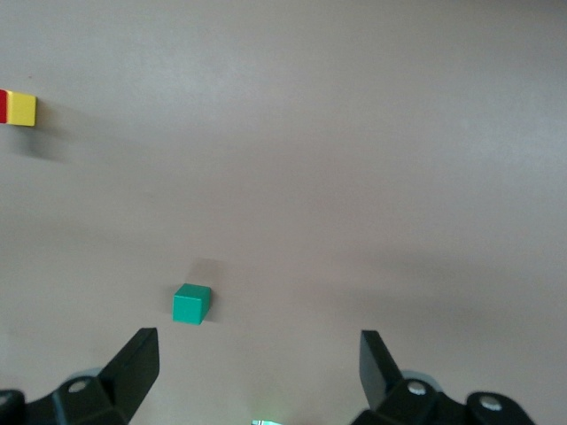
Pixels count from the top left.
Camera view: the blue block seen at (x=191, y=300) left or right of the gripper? Left, I think.
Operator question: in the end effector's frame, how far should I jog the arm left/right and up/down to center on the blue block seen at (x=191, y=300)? You'd move 5.6 inches left and 5.1 inches down.
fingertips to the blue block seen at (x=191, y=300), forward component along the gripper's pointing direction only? That'd be 15.5 inches.
